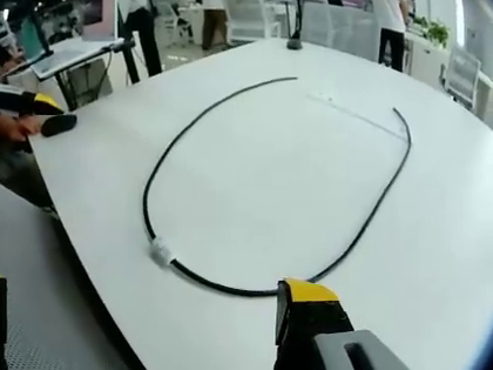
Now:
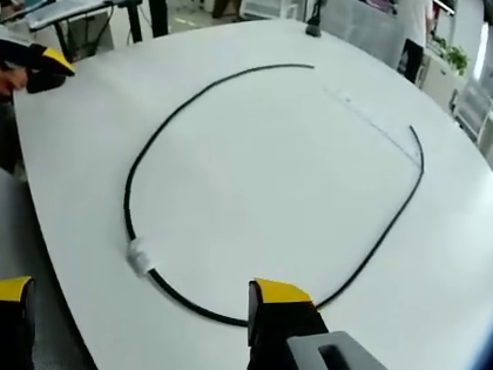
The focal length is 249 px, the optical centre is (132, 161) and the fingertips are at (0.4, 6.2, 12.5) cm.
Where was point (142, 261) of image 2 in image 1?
[164, 253]
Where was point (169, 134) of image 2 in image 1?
[175, 155]
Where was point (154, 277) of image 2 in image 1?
[176, 266]
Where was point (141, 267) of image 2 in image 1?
[164, 259]
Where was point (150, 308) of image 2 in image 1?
[175, 292]
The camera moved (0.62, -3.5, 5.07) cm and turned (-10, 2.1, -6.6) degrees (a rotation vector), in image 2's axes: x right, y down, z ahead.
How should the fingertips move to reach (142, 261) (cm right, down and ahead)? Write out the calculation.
Match in image 1: (164, 253)
Lens distortion: small
Corrected for the turn = (164, 253) rotated by (10, -2.1, 6.6) degrees = (146, 208)
Shift in y = 208 - 261 = -53 px
Pixels from centre = 208 - 161 = 47 px
Depth = (focal length * move down - pixels from centre * move ahead) / shift = (249 * (-3.5) - 47 * 5.07) / (-53) = (-871.5 - 238.29) / (-53) = -1109.79 / (-53) = 20.9 cm
Right of the camera: about 0.9 cm
Down from the camera: about 8.9 cm
Offset = (right, down, depth) - fingertips = (0.9, 8.9, 20.9) - (0.4, 6.2, 12.5) = (0.5, 2.7, 8.4) cm
Is that point where the fingertips would close? no
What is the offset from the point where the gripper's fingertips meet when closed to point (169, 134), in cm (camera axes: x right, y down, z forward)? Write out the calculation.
Match in image 1: (175, 155)
Lens distortion: small
Corrected for the turn = (175, 155) rotated by (10, -2.1, 6.6) degrees = (169, 116)
Shift in y = 116 - 134 = -18 px
Pixels from centre = 116 - 161 = -45 px
Depth = (focal length * move down - pixels from centre * move ahead) / shift = (249 * (-3.5) - (-45) * 5.07) / (-18) = (-871.5 - (-228.15)) / (-18) = -643.35 / (-18) = 35.7 cm
Right of the camera = (x - centre x) * depth / focal length = (169 - 132) * 35.7 / 249 = 5.3 cm
Down from the camera = (y - centre y) * depth / focal length = (134 - 161) * 35.7 / 249 = -3.9 cm
Offset = (right, down, depth) - fingertips = (5.3, -3.9, 35.7) - (0.4, 6.2, 12.5) = (4.9, -10.1, 23.2) cm
Is that point where the fingertips would close? no
